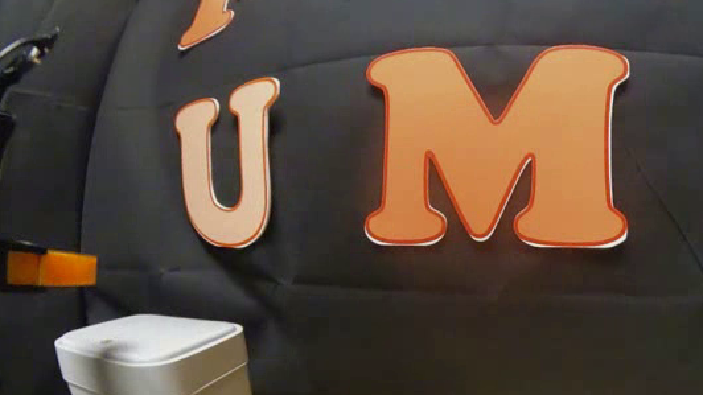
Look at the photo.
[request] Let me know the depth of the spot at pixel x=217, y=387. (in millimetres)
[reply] 424 mm.
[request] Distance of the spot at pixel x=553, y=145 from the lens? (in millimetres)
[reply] 519 mm.
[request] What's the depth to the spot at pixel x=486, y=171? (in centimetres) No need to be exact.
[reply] 56 cm.
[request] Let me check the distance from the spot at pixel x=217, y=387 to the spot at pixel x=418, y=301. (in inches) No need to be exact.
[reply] 13 in.
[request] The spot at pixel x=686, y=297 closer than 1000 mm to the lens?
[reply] Yes.
